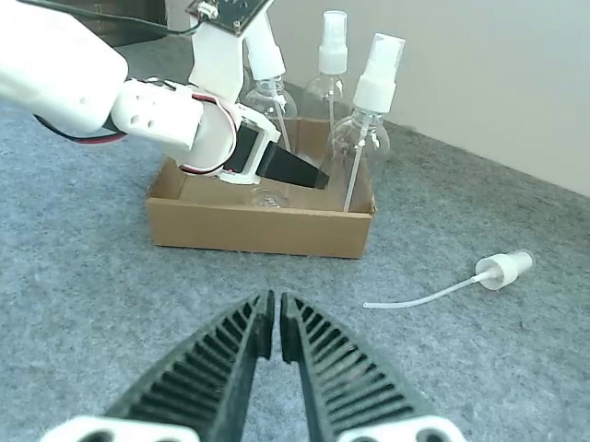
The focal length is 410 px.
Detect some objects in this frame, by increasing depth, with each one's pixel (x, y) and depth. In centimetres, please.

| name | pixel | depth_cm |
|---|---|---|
| clear spray bottle | [358, 154] | 26.9 |
| cardboard box | [184, 211] | 27.6 |
| white spray pump | [497, 272] | 28.5 |
| clear spray bottle | [269, 97] | 29.6 |
| clear spray bottle | [324, 97] | 33.4 |

